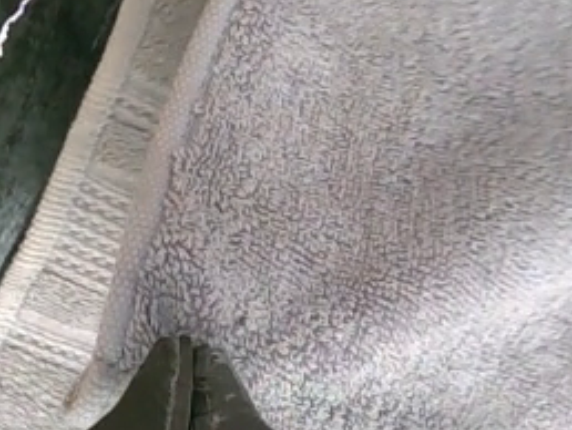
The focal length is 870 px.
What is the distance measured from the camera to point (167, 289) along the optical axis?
19.3cm

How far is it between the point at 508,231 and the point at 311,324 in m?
0.05

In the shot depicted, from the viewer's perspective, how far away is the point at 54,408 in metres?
0.20

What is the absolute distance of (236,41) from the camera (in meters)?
0.19

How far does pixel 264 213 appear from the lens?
19.3cm

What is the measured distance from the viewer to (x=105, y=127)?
18.4cm

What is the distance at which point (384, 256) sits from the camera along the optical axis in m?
0.20

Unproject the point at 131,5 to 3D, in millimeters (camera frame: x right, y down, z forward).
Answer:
(-32, -43, 177)

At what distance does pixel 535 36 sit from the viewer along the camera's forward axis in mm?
193

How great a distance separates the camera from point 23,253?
194 millimetres

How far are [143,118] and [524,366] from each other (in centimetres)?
10.8

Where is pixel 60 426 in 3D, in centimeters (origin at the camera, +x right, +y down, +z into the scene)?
(-5.4, 5.1, 20.0)

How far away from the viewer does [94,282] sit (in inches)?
7.64

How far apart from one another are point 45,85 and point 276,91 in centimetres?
5.2

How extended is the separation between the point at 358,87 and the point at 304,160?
20mm

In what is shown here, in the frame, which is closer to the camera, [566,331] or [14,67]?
[14,67]

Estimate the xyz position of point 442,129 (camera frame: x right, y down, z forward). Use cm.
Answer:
(3.4, -1.9, 19.8)

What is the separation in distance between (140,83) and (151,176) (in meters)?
0.02

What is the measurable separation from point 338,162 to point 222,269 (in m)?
0.04
